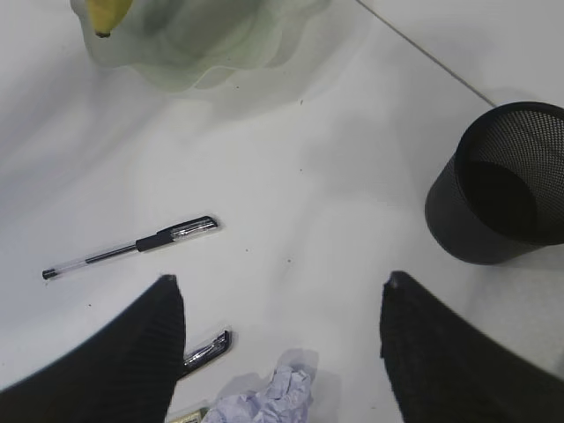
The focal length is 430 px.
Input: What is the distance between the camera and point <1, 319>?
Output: Around 368 mm.
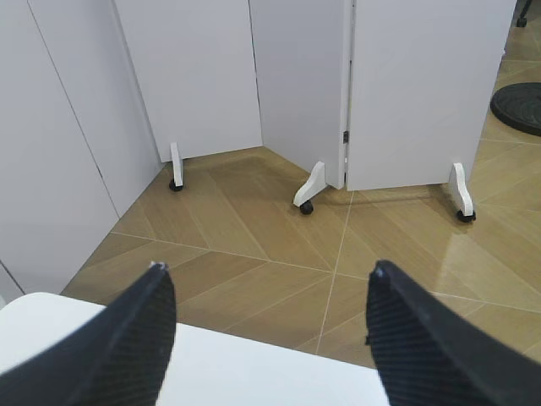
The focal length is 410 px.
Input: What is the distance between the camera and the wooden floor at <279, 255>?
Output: Around 1253 mm.
